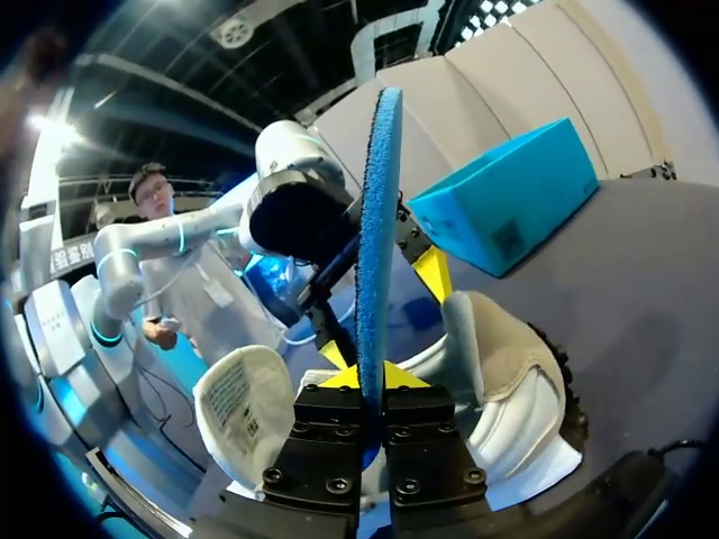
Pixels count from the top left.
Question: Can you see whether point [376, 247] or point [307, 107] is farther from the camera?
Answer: point [307, 107]

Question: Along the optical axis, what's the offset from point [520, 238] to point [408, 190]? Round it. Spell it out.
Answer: one hundred forty-two centimetres

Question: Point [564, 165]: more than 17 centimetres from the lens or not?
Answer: yes

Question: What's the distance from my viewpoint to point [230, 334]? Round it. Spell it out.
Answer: seventy-two centimetres

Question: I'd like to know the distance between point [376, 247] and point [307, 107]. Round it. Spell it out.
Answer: six hundred thirty-six centimetres

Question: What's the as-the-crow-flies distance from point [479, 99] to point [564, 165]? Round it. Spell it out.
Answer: one hundred ninety-seven centimetres

